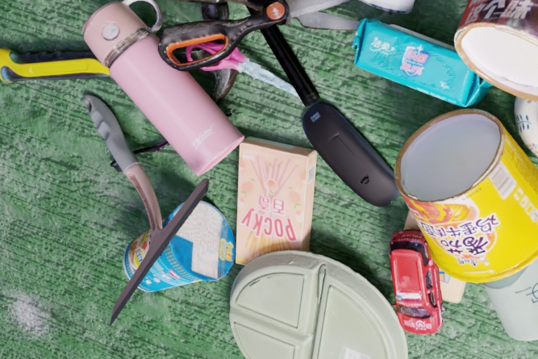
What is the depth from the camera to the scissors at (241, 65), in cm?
78.7
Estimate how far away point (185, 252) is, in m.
0.834
